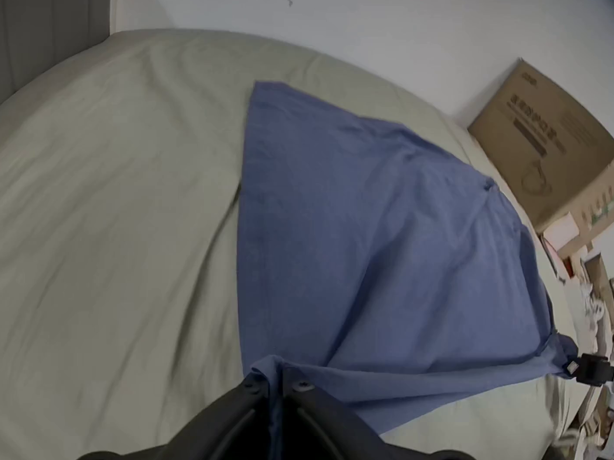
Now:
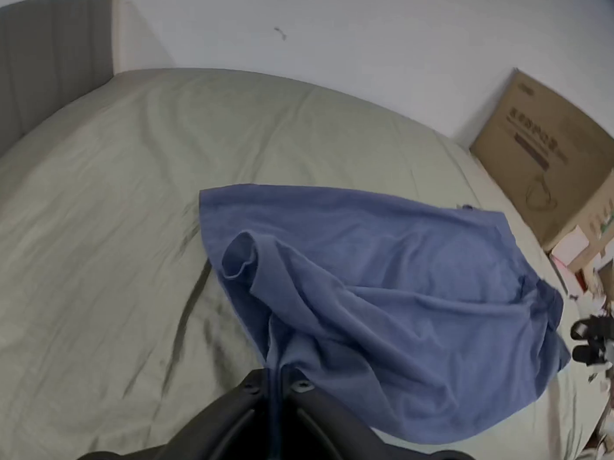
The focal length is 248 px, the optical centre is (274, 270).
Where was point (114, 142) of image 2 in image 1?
[118, 89]
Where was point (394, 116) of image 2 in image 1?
[396, 89]
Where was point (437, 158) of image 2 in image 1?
[439, 132]
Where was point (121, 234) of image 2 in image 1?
[132, 171]
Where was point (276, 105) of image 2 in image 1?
[283, 65]
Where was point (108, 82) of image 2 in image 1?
[104, 41]
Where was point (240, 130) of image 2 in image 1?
[251, 83]
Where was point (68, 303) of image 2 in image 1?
[69, 246]
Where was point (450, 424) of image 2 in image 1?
[471, 376]
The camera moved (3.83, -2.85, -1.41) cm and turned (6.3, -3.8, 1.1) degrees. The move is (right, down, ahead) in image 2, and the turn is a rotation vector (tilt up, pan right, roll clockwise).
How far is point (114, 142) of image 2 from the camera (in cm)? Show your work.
Same point in image 1: (118, 89)
Lens distortion: too large to triangulate
Depth ≈ 30.7 cm
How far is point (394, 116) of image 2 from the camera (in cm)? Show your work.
Same point in image 1: (396, 89)
Lens distortion: too large to triangulate
Depth ≈ 69.9 cm
